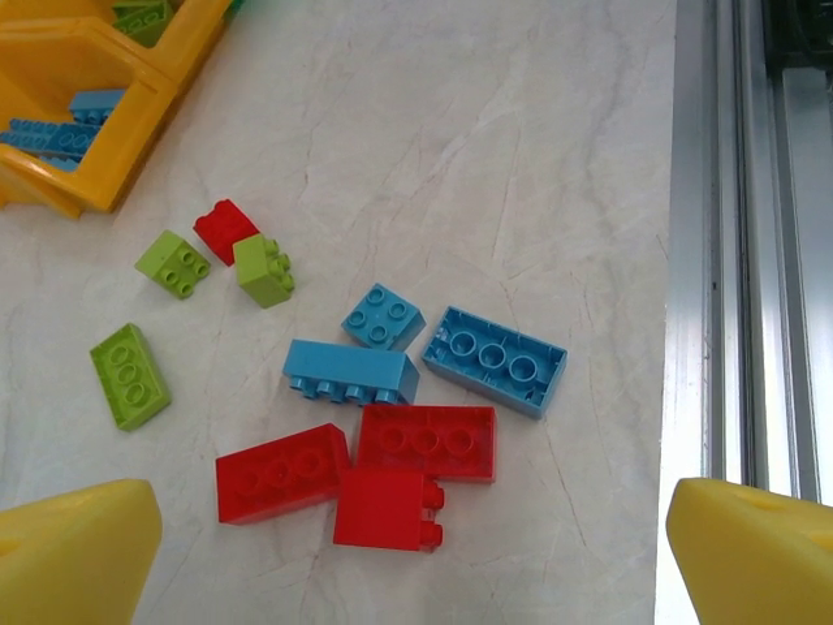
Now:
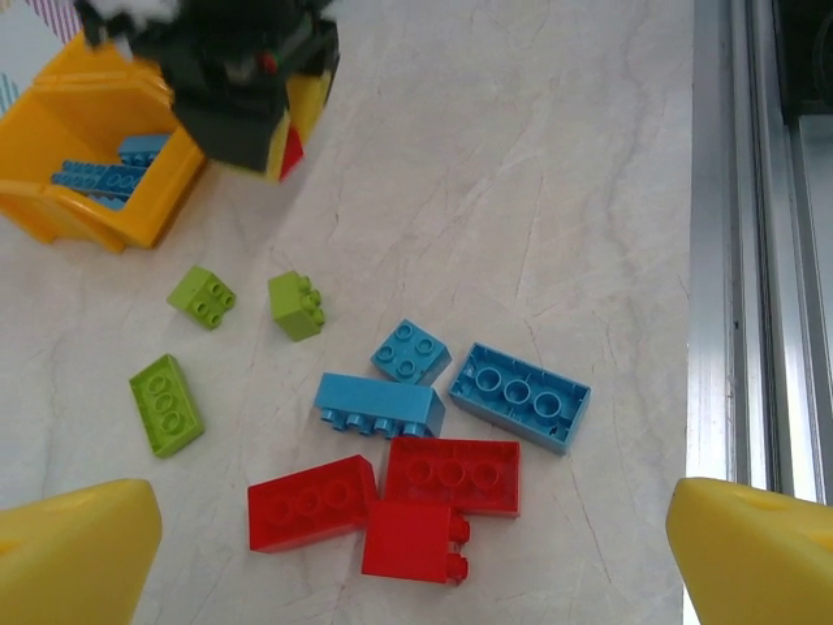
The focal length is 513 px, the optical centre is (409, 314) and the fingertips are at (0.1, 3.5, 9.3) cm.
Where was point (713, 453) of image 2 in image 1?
[689, 415]
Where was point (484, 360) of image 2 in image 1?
[459, 323]
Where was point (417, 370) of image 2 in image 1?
[389, 335]
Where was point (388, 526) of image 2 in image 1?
[361, 495]
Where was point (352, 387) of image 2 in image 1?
[323, 354]
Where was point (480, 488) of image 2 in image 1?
[455, 455]
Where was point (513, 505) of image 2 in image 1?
[488, 471]
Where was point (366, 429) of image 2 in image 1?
[337, 396]
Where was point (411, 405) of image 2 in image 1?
[384, 371]
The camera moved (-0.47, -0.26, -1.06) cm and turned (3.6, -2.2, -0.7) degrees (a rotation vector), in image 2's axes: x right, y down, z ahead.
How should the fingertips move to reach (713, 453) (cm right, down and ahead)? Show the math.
In image 1: (689, 415)
Lens distortion: small
Without the rotation = (689, 415) rotated by (-3.6, 2.2, 0.7) degrees = (718, 455)
Disparity in x = 718 − 713 = 5 px, too small to triangulate
Depth by eye ≈ 24.1 cm
Right of the camera ≈ 14.5 cm
Down from the camera ≈ 6.6 cm
Offset = (right, down, depth) − fingertips = (14.5, 6.6, 24.1) − (0.1, 3.5, 9.3) = (14.4, 3.1, 14.8) cm
Would closing now pinch that exact spot? no
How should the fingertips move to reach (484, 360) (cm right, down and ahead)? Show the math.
In image 1: (459, 323)
Lens distortion: small
Without the rotation = (459, 323) rotated by (-3.6, 2.2, 0.7) degrees = (479, 356)
Disparity in x = 479 − 484 = -5 px, too small to triangulate
Depth by eye ≈ 27.7 cm
Right of the camera = (x − centre x) × depth ÷ focal length = (484 − 409) × 27.7 ÷ 513 = 4.0 cm
Down from the camera = (y − centre y) × depth ÷ focal length = (360 − 314) × 27.7 ÷ 513 = 2.5 cm
Offset = (right, down, depth) − fingertips = (4.0, 2.5, 27.7) − (0.1, 3.5, 9.3) = (3.9, -1.0, 18.4) cm
Would closing now pinch that exact spot? no
